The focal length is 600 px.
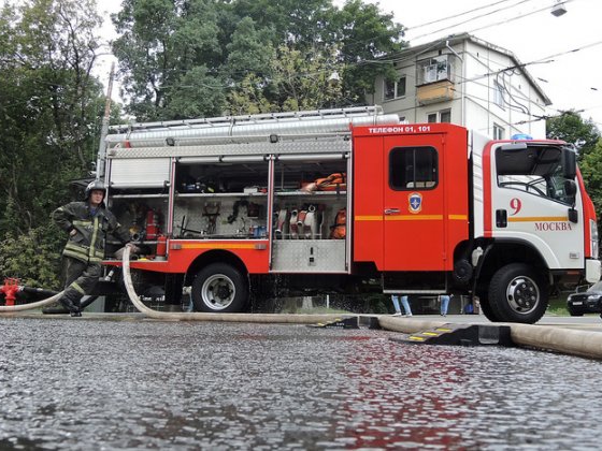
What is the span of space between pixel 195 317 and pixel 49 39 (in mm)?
19459

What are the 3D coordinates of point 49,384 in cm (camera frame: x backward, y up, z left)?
(-222, -59, 92)

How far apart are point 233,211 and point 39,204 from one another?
16044 mm

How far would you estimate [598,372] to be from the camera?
2.88 meters

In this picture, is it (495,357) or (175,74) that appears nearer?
(495,357)

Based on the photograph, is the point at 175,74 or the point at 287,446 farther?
the point at 175,74

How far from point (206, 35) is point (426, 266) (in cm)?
1988

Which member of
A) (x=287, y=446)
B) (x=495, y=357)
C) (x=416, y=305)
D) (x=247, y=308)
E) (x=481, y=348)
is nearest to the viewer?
(x=287, y=446)

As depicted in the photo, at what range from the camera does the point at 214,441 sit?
1.38m

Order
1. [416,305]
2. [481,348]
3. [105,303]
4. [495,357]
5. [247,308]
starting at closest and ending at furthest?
1. [495,357]
2. [481,348]
3. [247,308]
4. [105,303]
5. [416,305]

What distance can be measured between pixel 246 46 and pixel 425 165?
1874 cm

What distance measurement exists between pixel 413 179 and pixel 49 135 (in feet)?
65.4

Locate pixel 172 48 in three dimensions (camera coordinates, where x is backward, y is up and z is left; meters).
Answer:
(-25.23, 7.44, 5.40)

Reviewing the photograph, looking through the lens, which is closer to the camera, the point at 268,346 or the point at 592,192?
the point at 268,346

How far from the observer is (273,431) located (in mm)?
1505

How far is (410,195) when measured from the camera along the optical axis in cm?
896

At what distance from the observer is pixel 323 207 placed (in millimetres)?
9666

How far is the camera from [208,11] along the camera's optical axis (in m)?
27.1

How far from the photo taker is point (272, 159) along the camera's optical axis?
9.77m

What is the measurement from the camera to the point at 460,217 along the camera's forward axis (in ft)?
28.6

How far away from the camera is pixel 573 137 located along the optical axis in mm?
41401

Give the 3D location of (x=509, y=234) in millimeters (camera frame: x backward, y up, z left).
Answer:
(-8554, -132, -3012)

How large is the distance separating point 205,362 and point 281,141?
23.0ft
